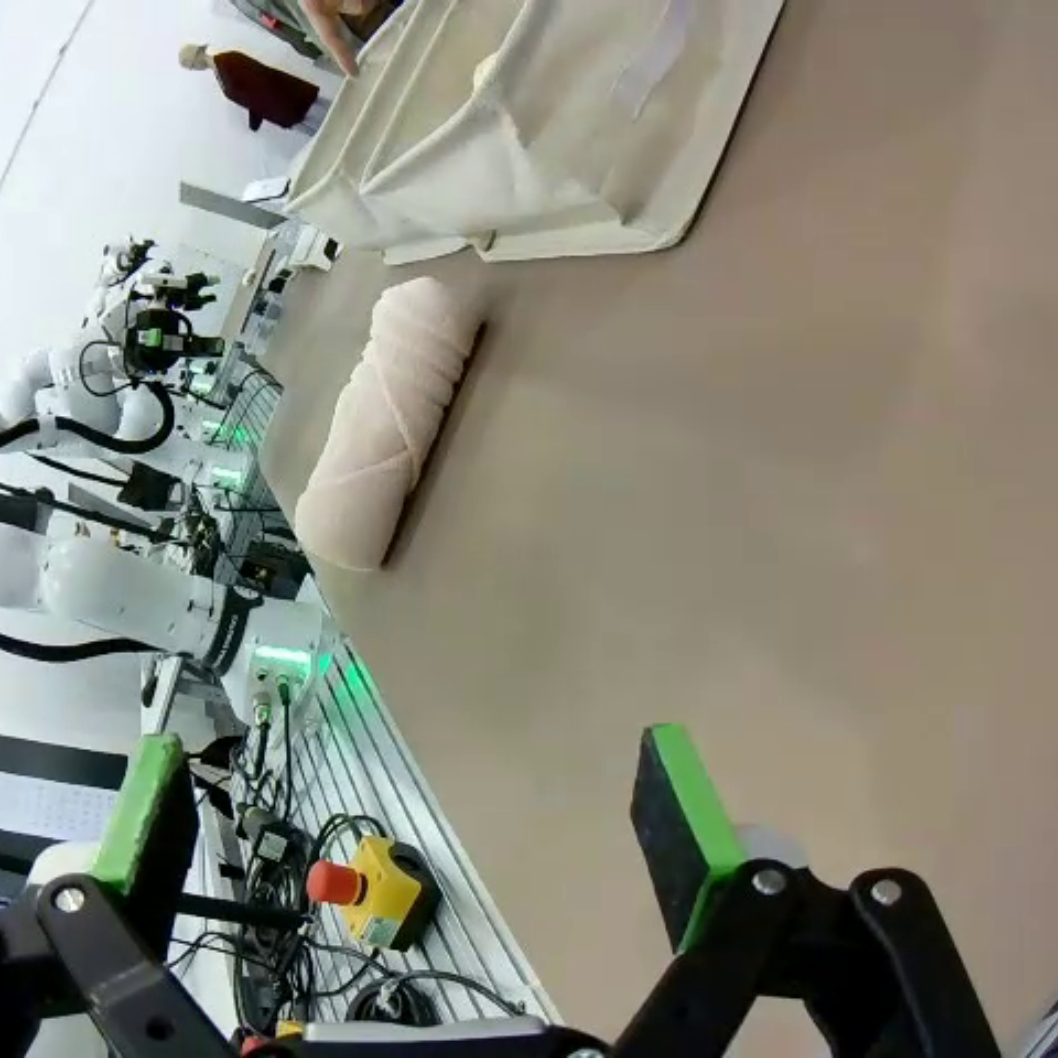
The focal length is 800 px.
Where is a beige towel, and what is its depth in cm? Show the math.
Location: (391, 422)
Edge pixels: (331, 564), (441, 282)
Size in pixels = sqrt((441 - 331)**2 + (564 - 282)**2) = 303 px
Physical size ~ 21.6 cm
Distance from the camera = focal length * physical size / size in pixels = 800 * 21.6 / 303 = 57.0 cm
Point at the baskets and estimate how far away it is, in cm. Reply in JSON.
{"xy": [558, 124], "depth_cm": 34.0}
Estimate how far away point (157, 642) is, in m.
1.01
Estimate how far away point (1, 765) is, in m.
1.22
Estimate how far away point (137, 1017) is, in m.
0.07
